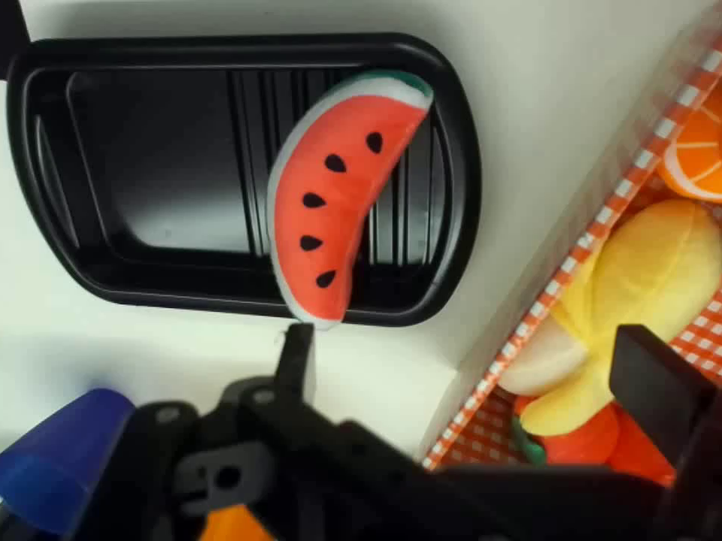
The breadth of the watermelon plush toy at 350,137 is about 4.9 cm.
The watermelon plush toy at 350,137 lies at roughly 23.9 cm from the camera.
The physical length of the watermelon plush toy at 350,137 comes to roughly 12.0 cm.
